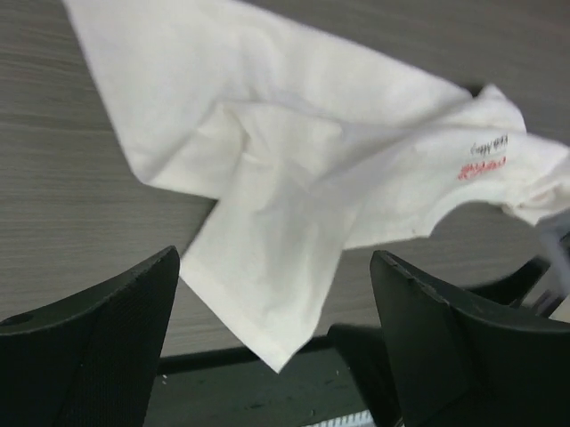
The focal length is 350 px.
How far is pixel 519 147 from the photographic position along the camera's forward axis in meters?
0.432

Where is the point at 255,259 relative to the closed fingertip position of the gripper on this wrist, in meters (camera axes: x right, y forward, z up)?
(-0.030, 0.228, -0.029)

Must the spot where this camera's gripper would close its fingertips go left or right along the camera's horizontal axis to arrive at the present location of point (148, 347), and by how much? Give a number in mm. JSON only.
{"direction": "left", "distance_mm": 42}

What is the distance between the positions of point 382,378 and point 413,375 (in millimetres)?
126

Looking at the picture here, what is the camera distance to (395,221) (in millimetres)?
440

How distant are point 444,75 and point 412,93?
0.186 feet

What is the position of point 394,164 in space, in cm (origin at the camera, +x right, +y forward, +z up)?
(11.0, 35.5, 5.2)

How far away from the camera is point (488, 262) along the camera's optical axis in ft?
1.735

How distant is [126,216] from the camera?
12.67 inches

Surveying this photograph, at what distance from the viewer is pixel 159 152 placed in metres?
0.322

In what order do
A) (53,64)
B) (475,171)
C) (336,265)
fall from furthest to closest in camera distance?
(475,171) → (336,265) → (53,64)

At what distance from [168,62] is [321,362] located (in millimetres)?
379

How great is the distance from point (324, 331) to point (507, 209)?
0.320 m

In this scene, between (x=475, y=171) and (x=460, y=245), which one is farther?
(x=460, y=245)

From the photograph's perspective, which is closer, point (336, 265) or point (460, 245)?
point (336, 265)

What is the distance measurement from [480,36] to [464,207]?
22.4 centimetres

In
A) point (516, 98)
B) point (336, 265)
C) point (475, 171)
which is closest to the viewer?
point (336, 265)

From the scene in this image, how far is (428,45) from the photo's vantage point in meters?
0.415

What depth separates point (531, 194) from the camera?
1.570 feet

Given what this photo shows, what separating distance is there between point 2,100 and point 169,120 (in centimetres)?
12.6

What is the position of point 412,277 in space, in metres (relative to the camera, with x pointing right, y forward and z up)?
(0.040, 0.110, -0.019)

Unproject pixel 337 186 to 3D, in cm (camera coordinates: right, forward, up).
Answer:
(5.7, 38.2, 3.2)

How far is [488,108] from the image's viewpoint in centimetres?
40.9

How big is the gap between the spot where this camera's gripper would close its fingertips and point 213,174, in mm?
214

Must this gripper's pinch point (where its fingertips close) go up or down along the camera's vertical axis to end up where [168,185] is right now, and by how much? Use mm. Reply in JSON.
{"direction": "up", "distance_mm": 46}

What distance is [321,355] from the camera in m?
0.437

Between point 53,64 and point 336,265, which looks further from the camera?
point 336,265
